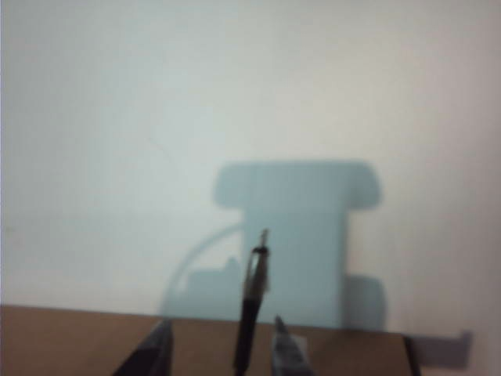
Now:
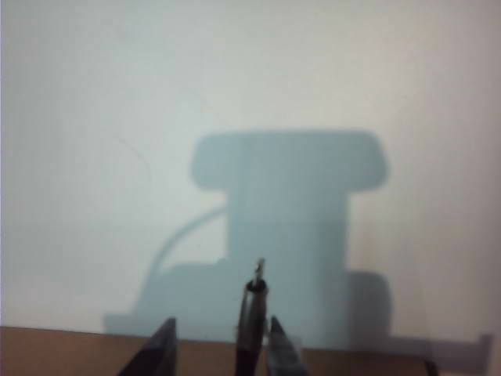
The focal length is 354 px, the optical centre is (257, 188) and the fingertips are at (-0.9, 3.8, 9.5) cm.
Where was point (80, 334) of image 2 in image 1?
[108, 314]
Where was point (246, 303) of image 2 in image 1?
[251, 262]
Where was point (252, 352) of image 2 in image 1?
[255, 301]
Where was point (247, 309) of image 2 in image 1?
[253, 266]
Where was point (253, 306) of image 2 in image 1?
[258, 264]
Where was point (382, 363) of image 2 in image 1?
[368, 341]
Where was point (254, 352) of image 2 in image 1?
[256, 301]
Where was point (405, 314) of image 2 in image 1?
[396, 308]
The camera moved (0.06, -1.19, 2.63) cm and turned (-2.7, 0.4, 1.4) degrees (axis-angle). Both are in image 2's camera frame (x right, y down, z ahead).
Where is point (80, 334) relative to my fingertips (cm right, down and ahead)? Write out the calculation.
Same point in image 1: (108, 314)
Lens distortion: small
With the camera's turn undone = (108, 314) rotated by (2.7, -0.4, -1.4) degrees = (110, 299)
Disparity in y = 299 - 334 = -35 px
Pixels from centre = 299 - 188 = 111 px
Depth = (focal length * move down - pixels from centre * move ahead) / disparity = (354 * (-1.19) - 111 * 2.63) / (-35) = (-421.26 - 291.93) / (-35) = -713.19 / (-35) = 20.4 cm
Right of the camera ≈ -10.1 cm
Down from the camera ≈ 8.3 cm
Offset = (right, down, depth) - fingertips = (-10.1, 8.3, 20.4) - (-0.9, 3.8, 9.5) = (-9.2, 4.5, 10.9) cm
Between the fingers? no
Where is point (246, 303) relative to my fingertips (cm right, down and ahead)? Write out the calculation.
Same point in image 1: (251, 262)
Lens distortion: small
With the camera's turn undone = (251, 262) rotated by (2.7, -0.4, -1.4) degrees = (250, 245)
Disparity in y = 245 - 303 = -58 px
Pixels from centre = 245 - 188 = 57 px
Depth = (focal length * move down - pixels from centre * move ahead) / disparity = (354 * (-1.19) - 57 * 2.63) / (-58) = (-421.26 - 149.91) / (-58) = -571.17 / (-58) = 9.8 cm
Right of the camera = (x - centre x) * depth / focal length = (246 - 257) * 9.8 / 354 = -0.3 cm
Down from the camera = (y - centre y) * depth / focal length = (303 - 188) * 9.8 / 354 = 3.2 cm
Offset = (right, down, depth) - fingertips = (-0.3, 3.2, 9.8) - (-0.9, 3.8, 9.5) = (0.6, -0.6, 0.3) cm
Between the fingers? maybe
